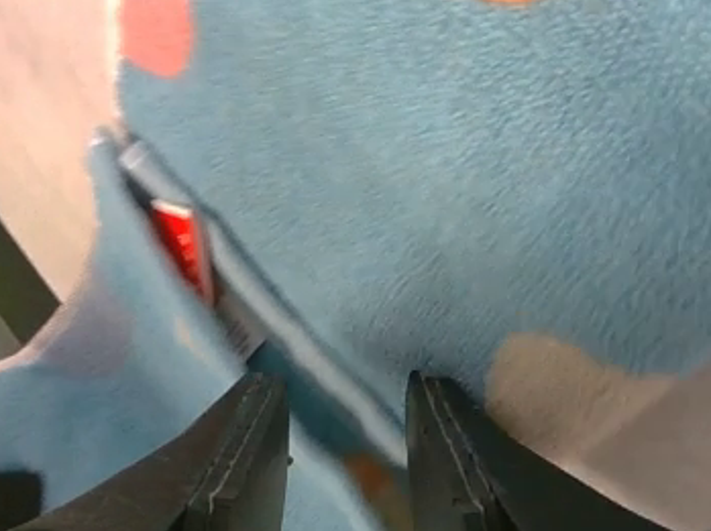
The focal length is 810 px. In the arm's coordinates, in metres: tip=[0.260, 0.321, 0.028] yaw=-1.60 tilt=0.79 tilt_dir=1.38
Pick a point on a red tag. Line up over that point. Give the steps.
Red tag: at (178, 226)
Going straight down, the gripper lands at: (374, 349)
Gap right in the picture ≈ -0.056 m
Gap up in the picture ≈ 0.001 m
Picture right, in the arm's axes = (cos(yaw), sin(yaw)) = (cos(-1.60), sin(-1.60)) = (-0.029, -1.000)
Picture up, in the arm's axes = (-sin(yaw), cos(yaw)) = (1.000, -0.029)
Move = gap right * picture right + gap up * picture up = -0.056 * (-0.029, -1.000) + 0.001 * (1.000, -0.029) = (0.003, 0.056) m
New position = tip + move = (0.260, 0.321) + (0.003, 0.056) = (0.263, 0.377) m
Distance to move = sqrt(0.003^2 + 0.056^2) = 0.056 m
Lined up already (within 0.02 m)? 0.056 >= 0.02, so no
